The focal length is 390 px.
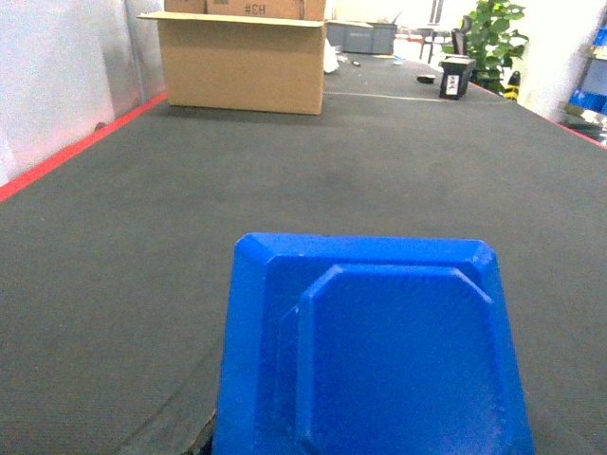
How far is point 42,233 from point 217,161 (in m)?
0.350

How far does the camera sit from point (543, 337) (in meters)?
0.399

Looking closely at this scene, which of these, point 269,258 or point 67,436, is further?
point 67,436

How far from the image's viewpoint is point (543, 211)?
2.174 feet

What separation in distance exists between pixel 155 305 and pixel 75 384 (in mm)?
106

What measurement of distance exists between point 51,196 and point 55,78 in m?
0.328

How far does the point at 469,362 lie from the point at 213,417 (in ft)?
0.143

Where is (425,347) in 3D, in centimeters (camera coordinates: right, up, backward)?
(1.9, -1.8, -6.4)

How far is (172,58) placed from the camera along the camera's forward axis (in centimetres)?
107.6

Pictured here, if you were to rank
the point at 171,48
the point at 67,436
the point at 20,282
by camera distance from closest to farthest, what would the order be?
the point at 67,436
the point at 20,282
the point at 171,48

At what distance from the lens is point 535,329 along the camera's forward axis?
1.342 feet

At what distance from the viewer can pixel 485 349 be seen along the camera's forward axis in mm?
63

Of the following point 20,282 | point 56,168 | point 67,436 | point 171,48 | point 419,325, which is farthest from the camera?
point 171,48

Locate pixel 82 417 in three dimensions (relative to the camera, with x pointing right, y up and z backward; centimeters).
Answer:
(-18.1, -14.3, -30.2)

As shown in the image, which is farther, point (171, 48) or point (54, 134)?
point (171, 48)

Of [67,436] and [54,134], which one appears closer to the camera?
[67,436]

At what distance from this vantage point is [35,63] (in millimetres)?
728

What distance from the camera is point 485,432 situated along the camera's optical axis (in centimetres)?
6.1

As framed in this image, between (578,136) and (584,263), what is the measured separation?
783mm

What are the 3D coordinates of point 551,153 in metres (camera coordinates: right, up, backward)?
(0.604, 0.213, -0.962)

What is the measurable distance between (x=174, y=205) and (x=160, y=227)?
0.237 feet

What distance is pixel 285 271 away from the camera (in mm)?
65

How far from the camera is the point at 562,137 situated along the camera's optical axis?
1.092 m
